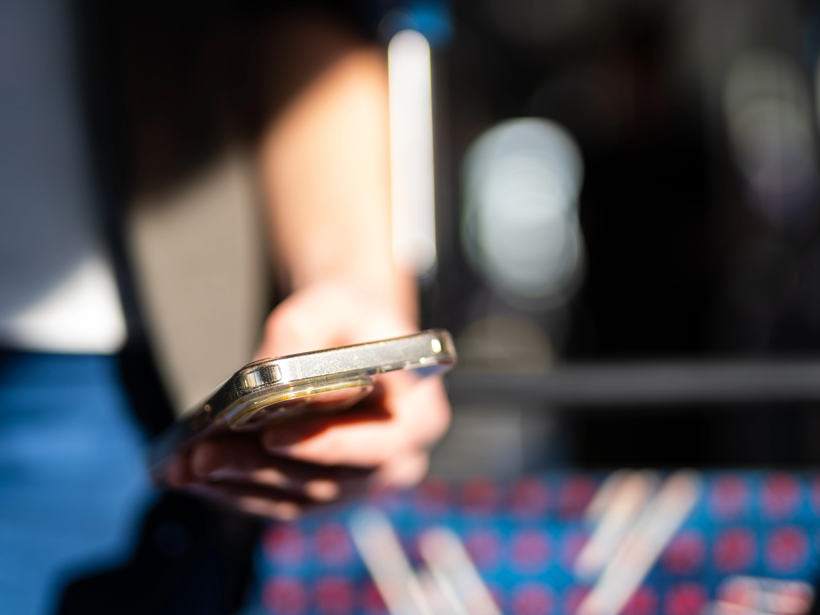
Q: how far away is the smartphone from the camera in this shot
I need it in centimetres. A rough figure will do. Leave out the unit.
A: 32
